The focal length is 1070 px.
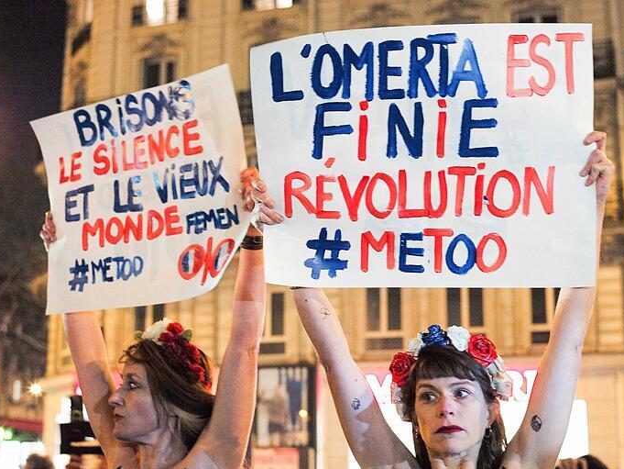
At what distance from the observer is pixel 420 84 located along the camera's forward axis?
3.69 metres

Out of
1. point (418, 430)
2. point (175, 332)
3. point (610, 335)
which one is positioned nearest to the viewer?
point (418, 430)

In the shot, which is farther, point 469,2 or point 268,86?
point 469,2

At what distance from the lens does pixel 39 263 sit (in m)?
31.2

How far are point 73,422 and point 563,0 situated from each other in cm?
1823

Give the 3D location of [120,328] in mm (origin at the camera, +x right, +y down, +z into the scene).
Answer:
(-4418, 2156, 24627)

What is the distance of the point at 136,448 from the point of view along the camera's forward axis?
4146mm

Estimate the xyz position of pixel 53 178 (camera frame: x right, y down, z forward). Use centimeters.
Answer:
(-116, -25, 480)

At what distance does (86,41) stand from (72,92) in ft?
4.93

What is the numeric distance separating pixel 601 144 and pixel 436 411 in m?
1.02

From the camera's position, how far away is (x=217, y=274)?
393cm

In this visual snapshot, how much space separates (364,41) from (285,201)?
2.06ft

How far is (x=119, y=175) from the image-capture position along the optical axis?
4.55 meters

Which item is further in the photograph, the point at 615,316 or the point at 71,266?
the point at 615,316

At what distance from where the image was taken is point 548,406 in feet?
10.6

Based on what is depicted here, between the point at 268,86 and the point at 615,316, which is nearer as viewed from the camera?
the point at 268,86

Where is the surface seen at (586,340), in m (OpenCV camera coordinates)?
(5.46, 2.09, 21.12)

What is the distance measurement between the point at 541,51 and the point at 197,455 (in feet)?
5.93

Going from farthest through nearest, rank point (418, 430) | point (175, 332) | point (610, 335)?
point (610, 335), point (175, 332), point (418, 430)

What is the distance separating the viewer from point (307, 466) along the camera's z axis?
21.3 metres

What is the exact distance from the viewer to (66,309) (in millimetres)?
4535

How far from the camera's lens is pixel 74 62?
92.1ft

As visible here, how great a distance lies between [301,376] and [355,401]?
62.5 feet
